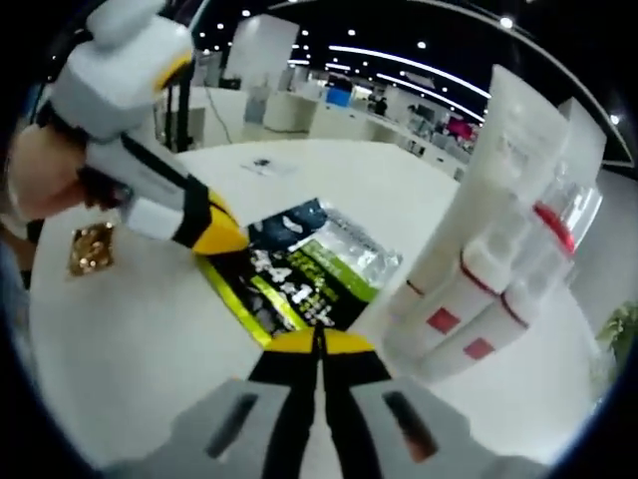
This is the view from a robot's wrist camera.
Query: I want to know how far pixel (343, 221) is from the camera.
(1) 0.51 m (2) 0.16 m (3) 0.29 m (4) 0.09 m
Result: 3
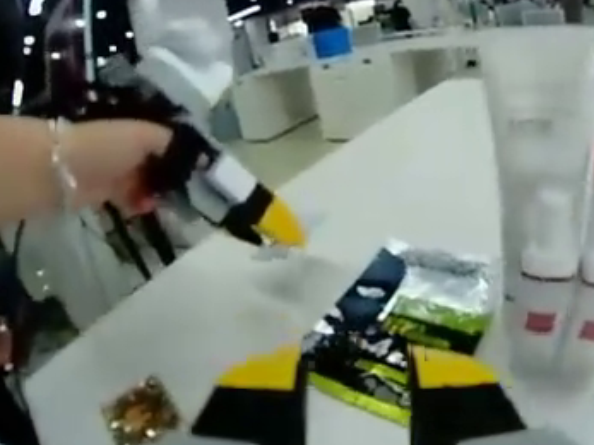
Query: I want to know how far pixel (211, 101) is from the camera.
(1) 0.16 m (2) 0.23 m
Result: 2
